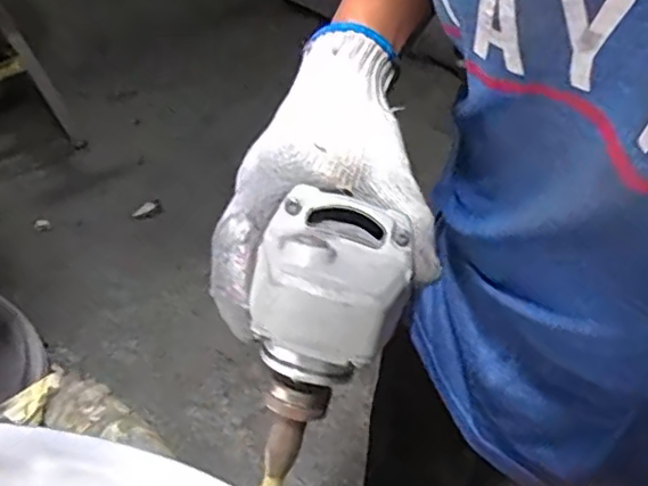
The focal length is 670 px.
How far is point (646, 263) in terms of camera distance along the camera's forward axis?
0.898 ft

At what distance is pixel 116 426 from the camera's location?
1.552 feet

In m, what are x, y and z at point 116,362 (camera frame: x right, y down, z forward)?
(-0.480, 0.279, 1.543)

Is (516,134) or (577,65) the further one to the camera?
(516,134)

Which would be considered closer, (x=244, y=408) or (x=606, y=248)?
(x=606, y=248)

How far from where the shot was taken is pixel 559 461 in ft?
1.36

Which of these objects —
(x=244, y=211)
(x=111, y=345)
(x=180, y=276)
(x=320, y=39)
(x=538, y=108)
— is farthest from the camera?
(x=180, y=276)

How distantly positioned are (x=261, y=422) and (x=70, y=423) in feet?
3.12

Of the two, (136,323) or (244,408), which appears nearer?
(244,408)

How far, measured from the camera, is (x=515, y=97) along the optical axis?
0.29 meters

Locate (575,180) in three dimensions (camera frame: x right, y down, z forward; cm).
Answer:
(10.8, -2.6, 28.5)

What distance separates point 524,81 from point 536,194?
60mm

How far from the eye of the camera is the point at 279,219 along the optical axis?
1.060 feet

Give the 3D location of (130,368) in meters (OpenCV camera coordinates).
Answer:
(-0.444, 0.289, 1.527)

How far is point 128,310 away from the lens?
1.70 m

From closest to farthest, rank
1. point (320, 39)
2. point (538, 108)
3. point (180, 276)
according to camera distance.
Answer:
point (538, 108) → point (320, 39) → point (180, 276)

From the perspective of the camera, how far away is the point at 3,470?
14.35 inches

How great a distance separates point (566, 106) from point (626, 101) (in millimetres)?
30

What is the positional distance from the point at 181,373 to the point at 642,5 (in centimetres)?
138.5

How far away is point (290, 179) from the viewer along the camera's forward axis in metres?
0.35

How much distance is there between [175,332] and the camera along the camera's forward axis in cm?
163.3

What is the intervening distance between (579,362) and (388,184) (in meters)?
0.15

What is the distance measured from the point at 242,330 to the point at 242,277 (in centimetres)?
2.6
